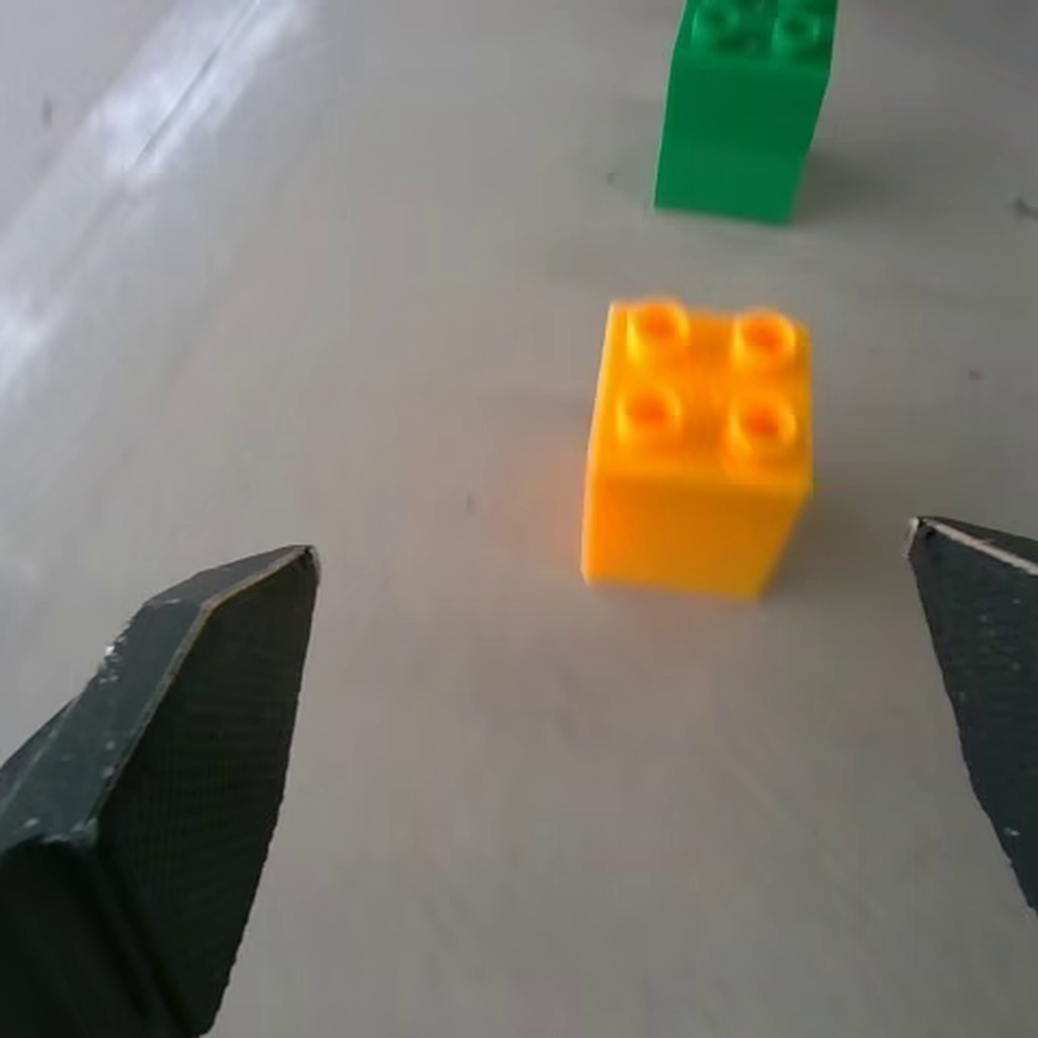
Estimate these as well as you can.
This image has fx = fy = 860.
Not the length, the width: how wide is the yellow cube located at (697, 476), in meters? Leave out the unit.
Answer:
0.03
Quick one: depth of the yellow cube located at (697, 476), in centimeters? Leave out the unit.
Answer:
12
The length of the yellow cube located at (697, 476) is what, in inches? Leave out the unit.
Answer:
2
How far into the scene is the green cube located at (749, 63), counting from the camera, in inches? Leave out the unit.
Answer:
7
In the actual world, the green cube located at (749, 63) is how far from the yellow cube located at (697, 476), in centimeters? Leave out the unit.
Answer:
10
